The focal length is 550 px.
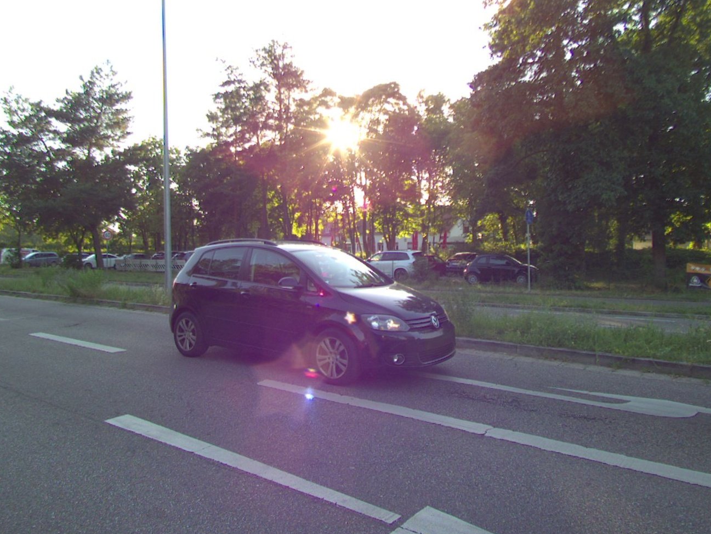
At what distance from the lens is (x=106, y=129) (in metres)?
39.3

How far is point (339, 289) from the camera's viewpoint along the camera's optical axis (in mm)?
6174

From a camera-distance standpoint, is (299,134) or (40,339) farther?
(299,134)

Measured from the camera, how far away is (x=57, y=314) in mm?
12675

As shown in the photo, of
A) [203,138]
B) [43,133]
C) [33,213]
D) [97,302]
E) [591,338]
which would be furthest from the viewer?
[203,138]

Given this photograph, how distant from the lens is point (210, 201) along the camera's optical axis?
56.5 metres

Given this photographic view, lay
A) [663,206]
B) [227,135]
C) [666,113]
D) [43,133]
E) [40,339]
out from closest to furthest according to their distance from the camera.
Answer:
1. [40,339]
2. [666,113]
3. [663,206]
4. [43,133]
5. [227,135]

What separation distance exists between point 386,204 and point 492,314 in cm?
3376

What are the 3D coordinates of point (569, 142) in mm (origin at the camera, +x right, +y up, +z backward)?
(7966, 4534, -20823)

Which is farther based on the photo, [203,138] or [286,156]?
[203,138]

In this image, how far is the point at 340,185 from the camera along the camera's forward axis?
154 feet

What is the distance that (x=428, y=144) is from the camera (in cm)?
4677

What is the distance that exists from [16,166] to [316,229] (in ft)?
104

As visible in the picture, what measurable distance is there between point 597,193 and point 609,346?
1345 cm

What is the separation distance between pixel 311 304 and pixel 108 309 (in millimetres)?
9611

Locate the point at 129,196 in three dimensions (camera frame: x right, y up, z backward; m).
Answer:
(-15.79, 4.74, -36.97)

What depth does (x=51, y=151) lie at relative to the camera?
37.4 meters

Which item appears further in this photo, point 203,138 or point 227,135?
point 227,135

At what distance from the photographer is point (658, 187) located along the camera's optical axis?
836 inches

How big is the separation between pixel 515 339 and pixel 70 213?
1394 inches

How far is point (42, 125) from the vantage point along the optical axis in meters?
36.2

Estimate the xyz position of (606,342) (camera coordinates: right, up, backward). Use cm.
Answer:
(325, -95, -741)

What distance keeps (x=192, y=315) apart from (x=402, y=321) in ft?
10.2
